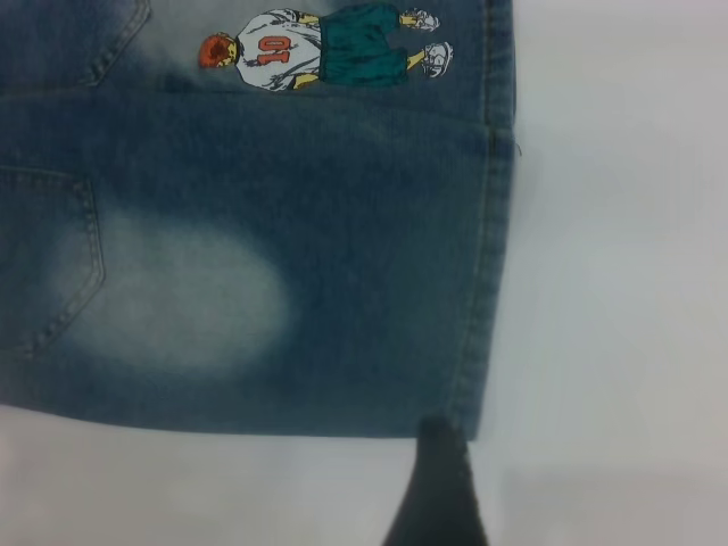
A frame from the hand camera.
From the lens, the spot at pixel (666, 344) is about 39cm away.
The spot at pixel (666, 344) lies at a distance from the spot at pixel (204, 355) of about 27cm.
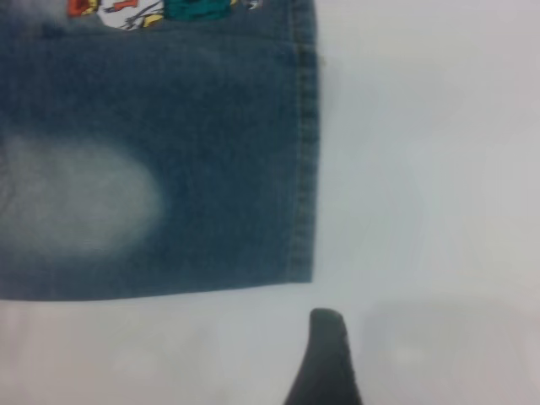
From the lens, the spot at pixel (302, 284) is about 39cm away.
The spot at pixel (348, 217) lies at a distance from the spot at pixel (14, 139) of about 28cm.
